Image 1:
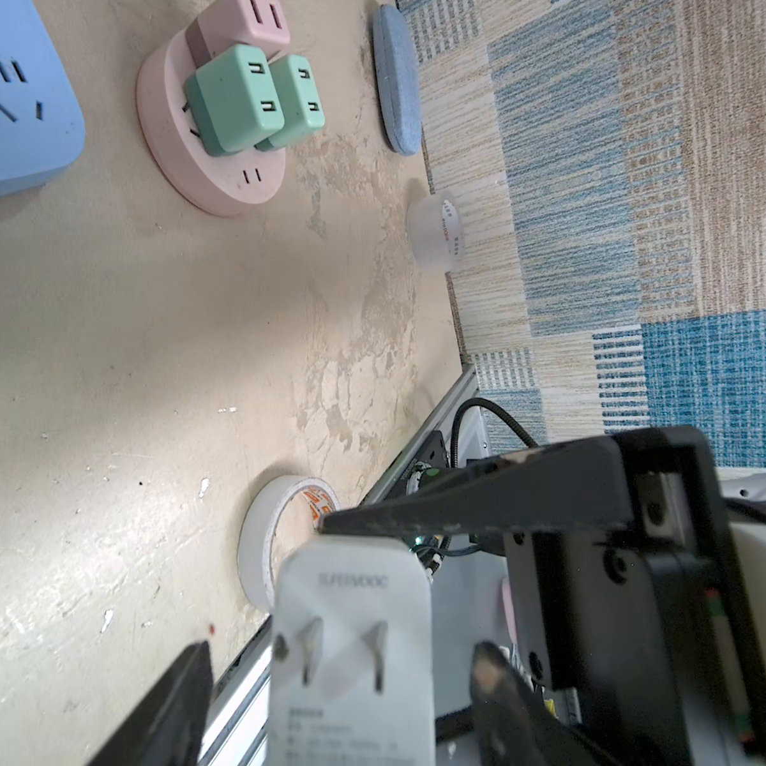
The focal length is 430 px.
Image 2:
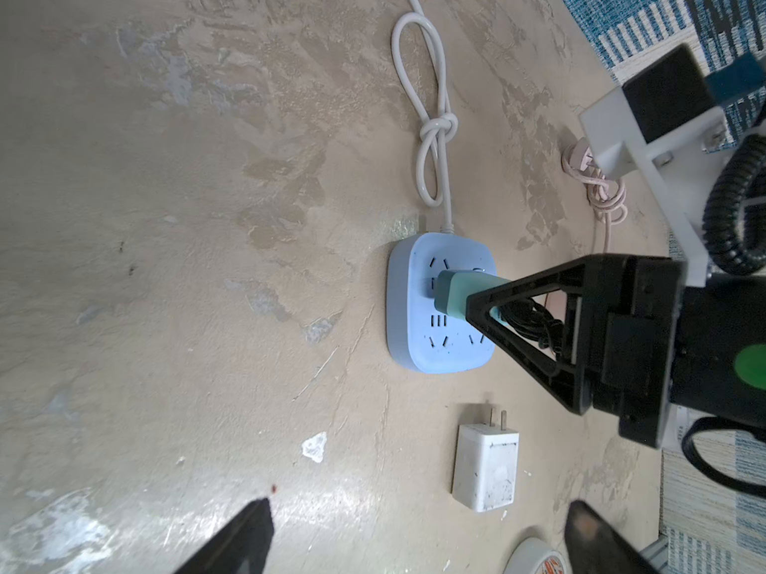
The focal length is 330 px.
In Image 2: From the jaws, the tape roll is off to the right as seen in the photo.
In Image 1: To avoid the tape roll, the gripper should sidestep right.
